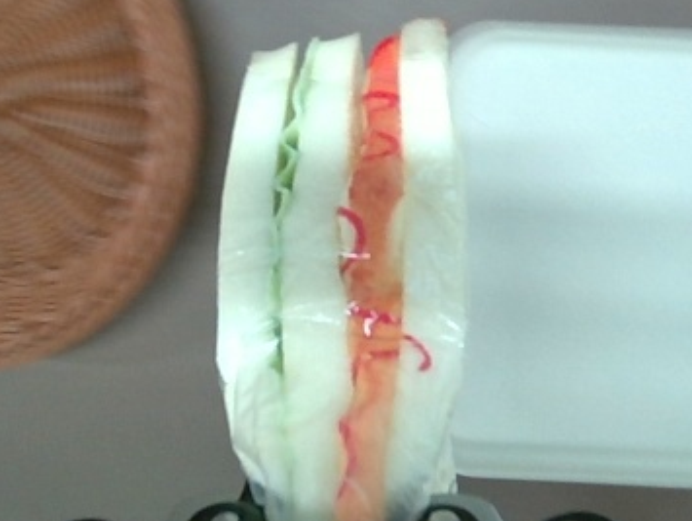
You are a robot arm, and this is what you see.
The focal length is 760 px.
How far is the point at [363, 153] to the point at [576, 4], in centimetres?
28.6 cm.
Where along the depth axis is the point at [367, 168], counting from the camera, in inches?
6.1 in.
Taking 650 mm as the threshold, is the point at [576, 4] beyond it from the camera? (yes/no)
No.
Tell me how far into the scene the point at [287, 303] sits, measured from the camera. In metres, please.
0.145 m.
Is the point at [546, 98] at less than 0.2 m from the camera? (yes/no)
No.
